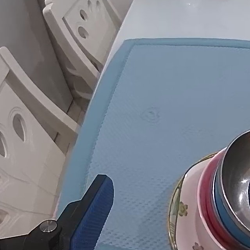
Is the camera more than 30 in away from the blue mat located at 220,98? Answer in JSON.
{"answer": false}
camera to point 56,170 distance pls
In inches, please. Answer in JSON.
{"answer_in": 17.9}
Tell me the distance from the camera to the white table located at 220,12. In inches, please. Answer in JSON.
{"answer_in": 23.9}
